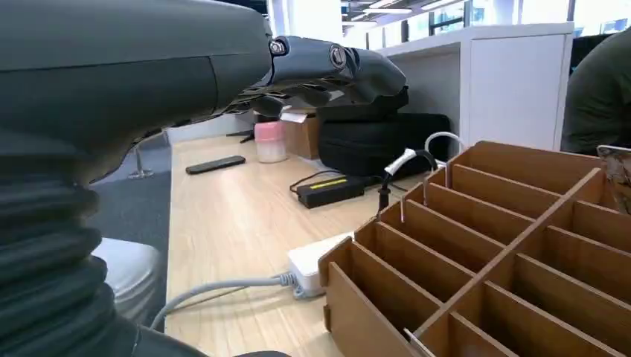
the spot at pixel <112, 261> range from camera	95 centimetres
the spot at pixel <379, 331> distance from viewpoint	18 centimetres
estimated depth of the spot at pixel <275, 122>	94 centimetres
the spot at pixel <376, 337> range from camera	19 centimetres
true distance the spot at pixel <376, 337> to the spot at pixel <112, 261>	100 centimetres
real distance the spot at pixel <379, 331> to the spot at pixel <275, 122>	81 centimetres
